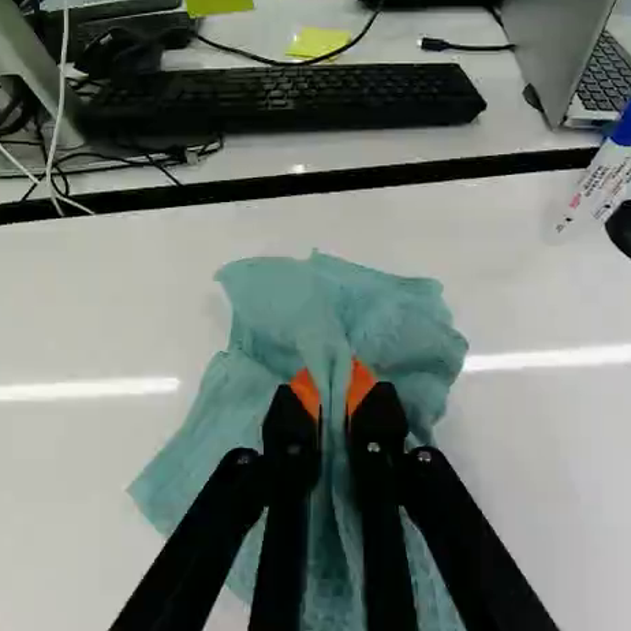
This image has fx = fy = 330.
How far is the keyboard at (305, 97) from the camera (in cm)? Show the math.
Physical size ≈ 43.2 cm
Edges: (88, 104), (479, 93)
Apparent size = sqrt((479 - 88)^2 + (104 - 93)^2) = 391 px
Distance = focal length * physical size / apparent size = 330 * 43.2 / 391 = 36.5 cm
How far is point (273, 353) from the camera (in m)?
0.189
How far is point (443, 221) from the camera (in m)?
0.299
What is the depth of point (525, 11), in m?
0.403
